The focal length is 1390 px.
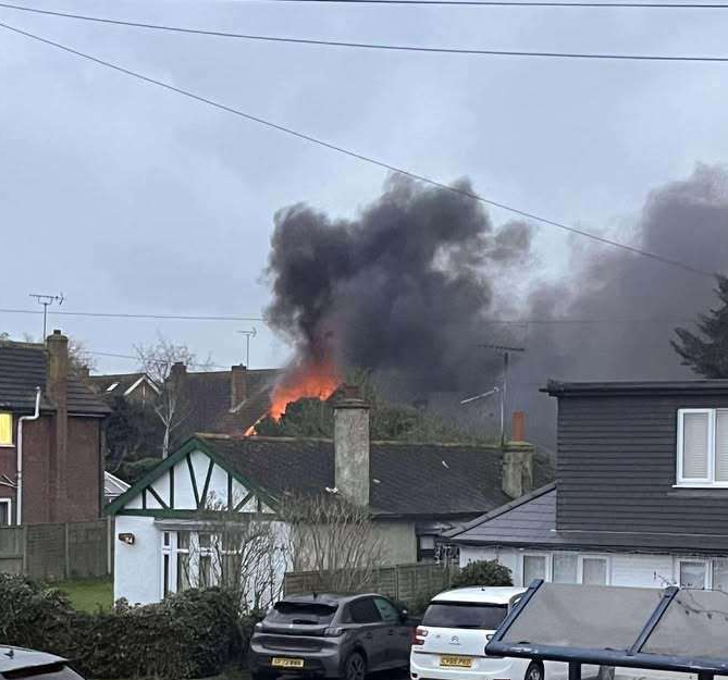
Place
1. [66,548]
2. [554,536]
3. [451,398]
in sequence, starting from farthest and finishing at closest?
[451,398]
[66,548]
[554,536]

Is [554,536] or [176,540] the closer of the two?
[554,536]

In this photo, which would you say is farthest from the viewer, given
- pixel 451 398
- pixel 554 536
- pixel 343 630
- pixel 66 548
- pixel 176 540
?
pixel 451 398

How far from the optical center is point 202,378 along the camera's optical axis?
76887 millimetres

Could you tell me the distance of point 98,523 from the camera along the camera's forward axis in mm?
38626

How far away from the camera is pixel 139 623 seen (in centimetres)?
2086

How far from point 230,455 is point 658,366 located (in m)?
37.8

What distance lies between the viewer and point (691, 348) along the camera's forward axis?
181 ft

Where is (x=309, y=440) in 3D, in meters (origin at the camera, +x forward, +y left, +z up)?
(33.14, 1.30, -2.39)

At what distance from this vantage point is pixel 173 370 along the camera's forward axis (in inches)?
2960

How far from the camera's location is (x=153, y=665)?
20.8 m

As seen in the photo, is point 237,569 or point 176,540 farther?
point 176,540

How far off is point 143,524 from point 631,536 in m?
12.0

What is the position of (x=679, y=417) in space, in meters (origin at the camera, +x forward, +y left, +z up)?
(22.81, -5.17, -1.27)

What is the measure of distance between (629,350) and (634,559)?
4228 cm

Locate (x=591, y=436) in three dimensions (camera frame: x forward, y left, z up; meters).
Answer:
(23.54, -3.85, -1.64)

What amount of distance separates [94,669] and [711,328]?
3904 cm

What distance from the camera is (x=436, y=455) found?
116 ft

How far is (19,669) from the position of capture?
1123 centimetres

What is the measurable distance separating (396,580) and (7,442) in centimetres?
1807

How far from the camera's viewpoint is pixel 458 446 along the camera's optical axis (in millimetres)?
36739

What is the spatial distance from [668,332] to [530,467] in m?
29.3

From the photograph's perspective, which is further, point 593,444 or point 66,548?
point 66,548
